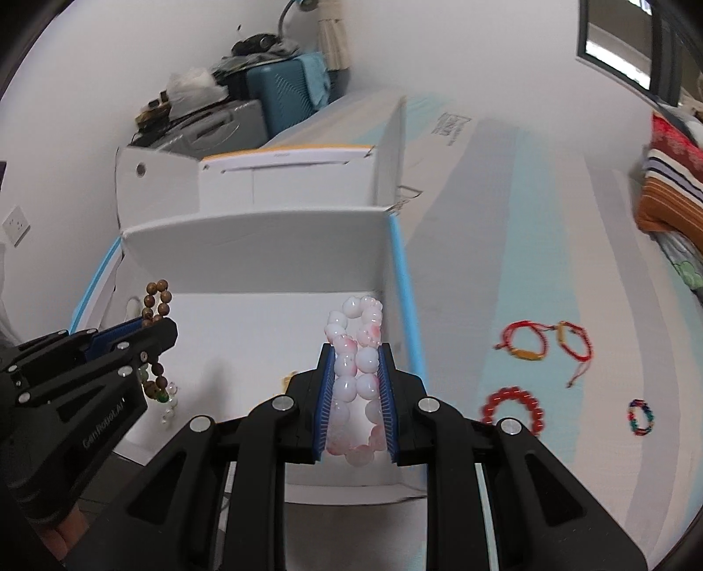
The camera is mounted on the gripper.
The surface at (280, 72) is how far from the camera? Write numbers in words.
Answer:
twenty-seven inches
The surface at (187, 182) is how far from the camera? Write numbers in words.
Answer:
sixteen inches
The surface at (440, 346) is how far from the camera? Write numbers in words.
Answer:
eleven inches
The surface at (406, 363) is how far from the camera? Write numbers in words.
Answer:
seven inches
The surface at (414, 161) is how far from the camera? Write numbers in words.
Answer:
twenty-four inches
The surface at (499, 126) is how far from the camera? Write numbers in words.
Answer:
thirty inches
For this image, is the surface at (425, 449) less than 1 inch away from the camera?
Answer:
no
